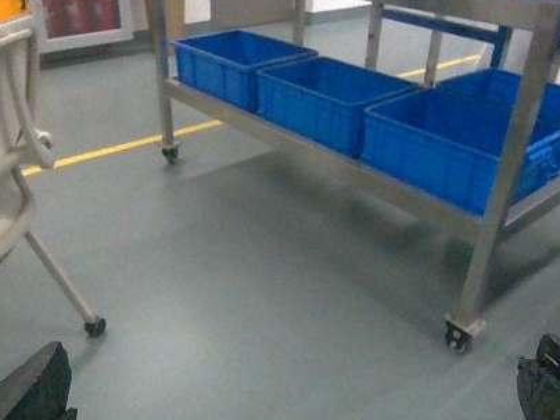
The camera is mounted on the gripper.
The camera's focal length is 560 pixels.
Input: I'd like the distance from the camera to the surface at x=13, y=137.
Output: ~3.5 ft
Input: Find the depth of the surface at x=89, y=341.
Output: ~4.9 ft
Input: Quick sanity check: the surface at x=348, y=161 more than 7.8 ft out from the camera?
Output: no
